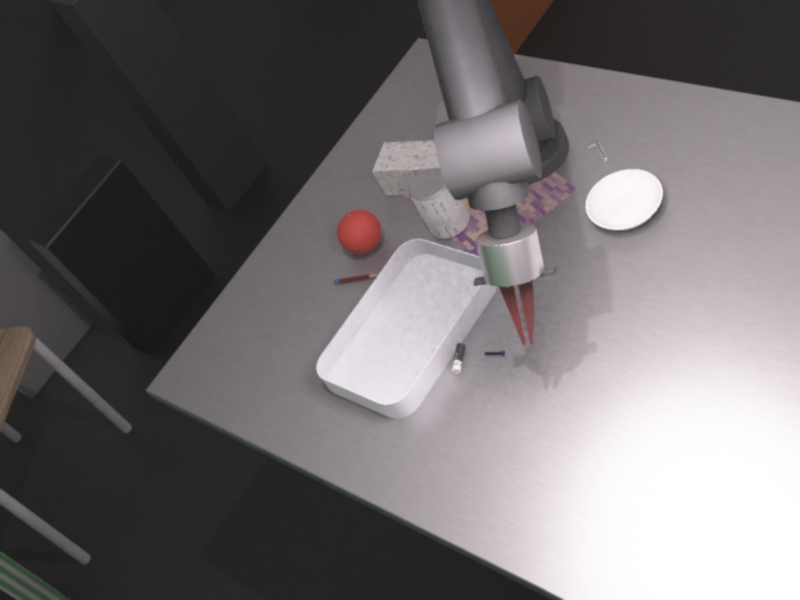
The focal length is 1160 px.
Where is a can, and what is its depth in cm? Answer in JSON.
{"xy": [438, 204], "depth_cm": 194.9}
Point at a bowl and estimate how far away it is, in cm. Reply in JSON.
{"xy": [624, 199], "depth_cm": 191.4}
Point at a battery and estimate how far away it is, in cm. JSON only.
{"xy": [458, 358], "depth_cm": 183.7}
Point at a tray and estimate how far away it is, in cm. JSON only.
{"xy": [405, 328], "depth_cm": 193.2}
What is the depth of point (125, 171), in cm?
304.2
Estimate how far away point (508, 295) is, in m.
1.635
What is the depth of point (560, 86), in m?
2.141
